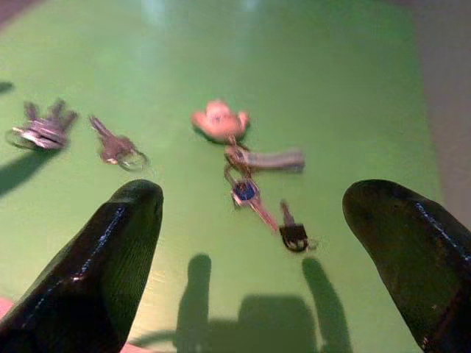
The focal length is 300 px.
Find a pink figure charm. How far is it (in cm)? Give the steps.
Position in the image: (223, 125)
Endpoints: (211, 138), (228, 105)
Apparent size = √((228 − 211)² + (138 − 105)²) = 37 px
Physical size ≈ 3.4 cm
Depth = focal length × physical size ÷ apparent size = 300 × 3.4 ÷ 37 = 27.6 cm
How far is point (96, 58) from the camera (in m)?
0.301
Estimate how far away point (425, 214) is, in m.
0.072
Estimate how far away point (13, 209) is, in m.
0.212
